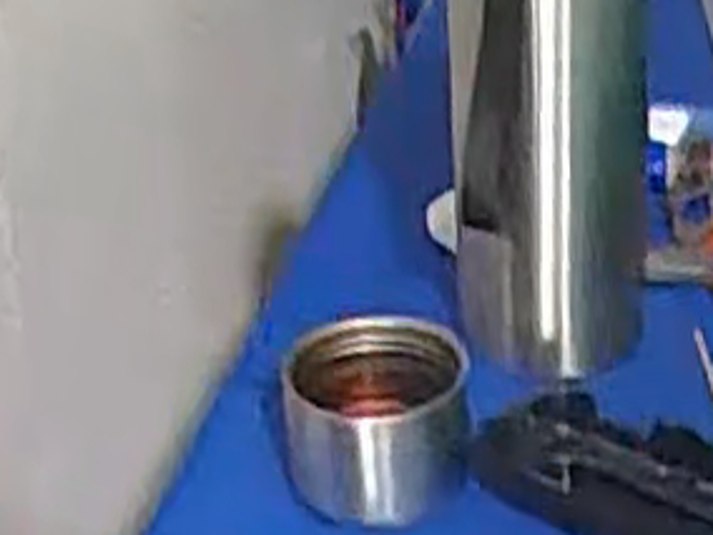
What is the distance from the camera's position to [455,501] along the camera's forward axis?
604 mm

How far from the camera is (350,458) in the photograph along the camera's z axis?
583mm

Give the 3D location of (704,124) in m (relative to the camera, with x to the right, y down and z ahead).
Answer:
(0.164, -0.067, 0.821)

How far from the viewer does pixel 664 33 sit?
115.9 centimetres

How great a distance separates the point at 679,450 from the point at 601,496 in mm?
31

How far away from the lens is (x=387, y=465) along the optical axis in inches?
22.68

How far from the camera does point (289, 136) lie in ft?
4.420

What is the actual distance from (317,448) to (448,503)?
50 mm

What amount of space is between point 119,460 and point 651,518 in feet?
2.253

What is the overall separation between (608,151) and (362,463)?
724mm

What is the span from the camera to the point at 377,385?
0.620m

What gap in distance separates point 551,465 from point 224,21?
61.3 centimetres

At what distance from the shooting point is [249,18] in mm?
1179

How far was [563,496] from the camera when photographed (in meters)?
0.601

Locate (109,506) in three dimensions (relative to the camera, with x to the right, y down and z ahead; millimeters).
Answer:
(-168, 163, 1224)

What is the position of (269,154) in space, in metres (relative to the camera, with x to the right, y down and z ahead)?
(-0.064, -0.085, 1.330)

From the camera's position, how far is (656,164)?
31.37 inches
